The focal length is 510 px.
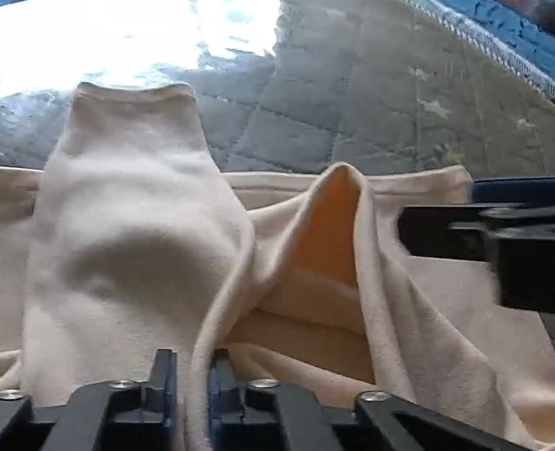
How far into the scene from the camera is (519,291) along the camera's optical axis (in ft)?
0.41

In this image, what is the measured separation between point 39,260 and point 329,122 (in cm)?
21.0

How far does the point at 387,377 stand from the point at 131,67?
289 mm

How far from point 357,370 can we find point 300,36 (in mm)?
327

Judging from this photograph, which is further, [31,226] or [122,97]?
[122,97]

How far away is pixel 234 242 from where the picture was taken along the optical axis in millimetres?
202

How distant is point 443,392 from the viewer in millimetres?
171

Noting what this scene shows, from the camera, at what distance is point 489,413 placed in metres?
0.17

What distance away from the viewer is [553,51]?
4.939ft

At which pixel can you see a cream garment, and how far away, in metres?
(326, 277), 0.208 metres

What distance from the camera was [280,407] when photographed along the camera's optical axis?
0.10m

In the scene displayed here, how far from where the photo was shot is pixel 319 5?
49.6cm

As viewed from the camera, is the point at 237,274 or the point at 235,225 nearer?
the point at 237,274

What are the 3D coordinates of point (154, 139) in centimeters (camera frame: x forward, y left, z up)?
(28.1, 6.9, 4.9)

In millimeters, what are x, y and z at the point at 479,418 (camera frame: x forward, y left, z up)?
(165, -75, -67)

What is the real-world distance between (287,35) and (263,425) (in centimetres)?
38.8

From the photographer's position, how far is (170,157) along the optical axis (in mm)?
268
